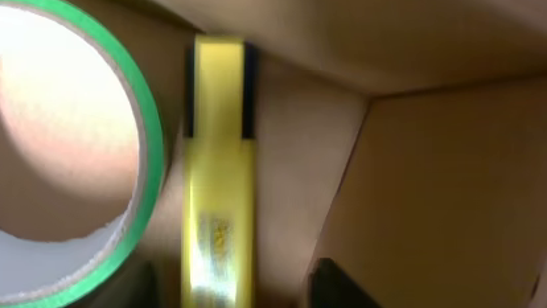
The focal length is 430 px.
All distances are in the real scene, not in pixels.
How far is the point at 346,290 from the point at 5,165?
0.448 ft

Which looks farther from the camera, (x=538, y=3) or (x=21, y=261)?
(x=21, y=261)

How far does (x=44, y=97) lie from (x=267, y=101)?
0.09 meters

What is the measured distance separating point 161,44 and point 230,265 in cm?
8.5

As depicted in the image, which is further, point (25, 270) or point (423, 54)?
point (25, 270)

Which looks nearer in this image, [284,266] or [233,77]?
[233,77]

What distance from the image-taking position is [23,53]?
0.15m

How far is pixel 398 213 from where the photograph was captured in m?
0.13

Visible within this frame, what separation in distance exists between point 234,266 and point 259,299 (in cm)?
3.9

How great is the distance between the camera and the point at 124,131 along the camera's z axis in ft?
0.52

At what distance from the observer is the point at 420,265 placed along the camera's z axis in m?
0.11

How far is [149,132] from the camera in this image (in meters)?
0.11

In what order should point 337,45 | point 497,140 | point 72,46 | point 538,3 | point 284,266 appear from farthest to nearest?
point 284,266 → point 72,46 → point 337,45 → point 497,140 → point 538,3

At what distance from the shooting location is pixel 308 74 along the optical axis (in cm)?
17.0

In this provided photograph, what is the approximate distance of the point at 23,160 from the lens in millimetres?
153

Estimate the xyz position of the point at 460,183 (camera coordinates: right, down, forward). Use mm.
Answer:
(45, 7, 109)

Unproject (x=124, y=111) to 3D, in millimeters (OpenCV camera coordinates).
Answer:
(-57, -16, 158)

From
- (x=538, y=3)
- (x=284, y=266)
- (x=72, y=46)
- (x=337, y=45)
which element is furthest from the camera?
(x=284, y=266)

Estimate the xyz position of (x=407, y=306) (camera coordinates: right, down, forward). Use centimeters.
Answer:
(3.3, 3.8, 11.1)

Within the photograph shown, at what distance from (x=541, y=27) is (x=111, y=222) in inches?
5.69

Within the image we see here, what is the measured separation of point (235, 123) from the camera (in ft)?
0.46

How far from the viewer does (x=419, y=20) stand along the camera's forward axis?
92 mm
